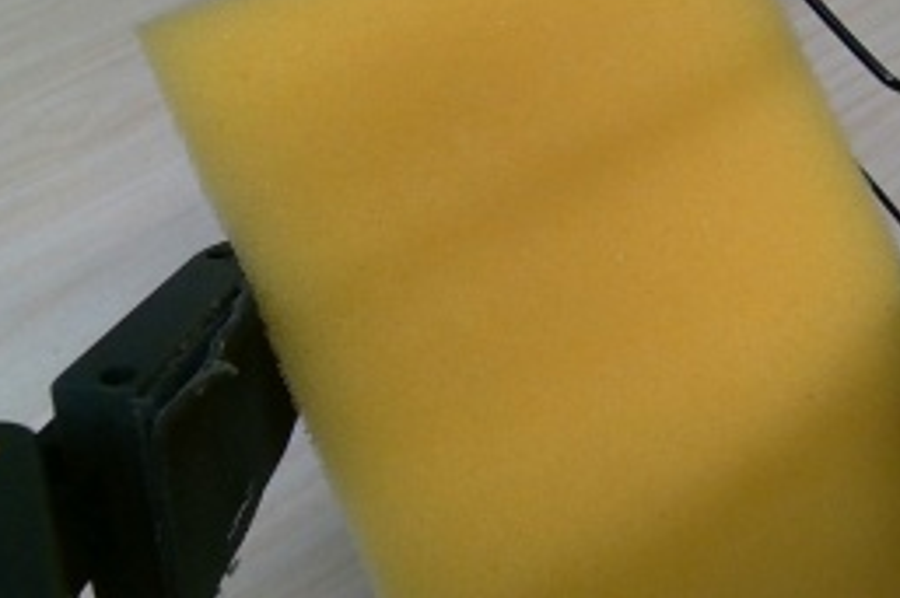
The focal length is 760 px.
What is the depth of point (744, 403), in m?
0.079
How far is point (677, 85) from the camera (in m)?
0.081
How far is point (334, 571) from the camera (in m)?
0.188
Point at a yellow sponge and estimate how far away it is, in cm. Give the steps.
Position in the image: (604, 333)
Edge pixels: (328, 463), (881, 226)
Apparent size = √((881 - 328)² + (463 - 226)²) = 602 px
Physical size ≈ 6.4 cm
Depth = focal length · physical size / apparent size = 760 · 6.4 / 602 = 8.1 cm
